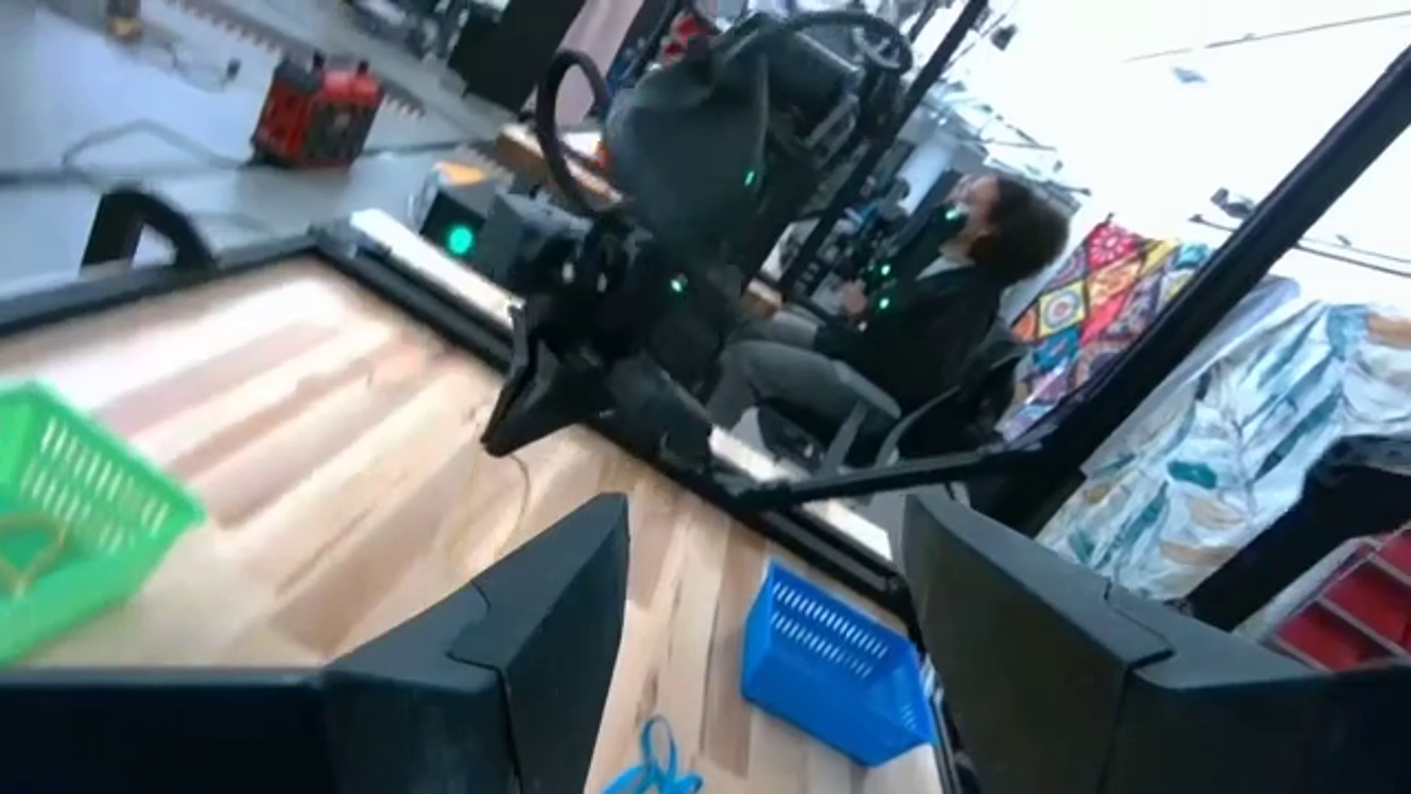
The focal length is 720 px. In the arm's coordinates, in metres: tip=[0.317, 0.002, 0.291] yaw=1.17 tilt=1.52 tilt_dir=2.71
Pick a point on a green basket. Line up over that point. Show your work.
Green basket: at (95, 510)
Where the gripper would land: below the picture
Offset right in the picture: about -0.208 m
Offset up in the picture: about 0.208 m
Picture right, in the arm's axes = (cos(yaw), sin(yaw)) = (cos(1.17), sin(1.17)) = (0.390, 0.921)
Picture up, in the arm's axes = (-sin(yaw), cos(yaw)) = (-0.921, 0.390)
Move = offset right * picture right + offset up * picture up = -0.208 * (0.390, 0.921) + 0.208 * (-0.921, 0.390) = (-0.273, -0.110) m
Goal = tip + move = (0.317, 0.002) + (-0.273, -0.110) = (0.044, -0.108) m
Distance to move = sqrt((-0.273)^2 + (-0.110)^2) = 0.294 m
Lined up before the move (within 0.02 m)? 0.294 >= 0.02, so no
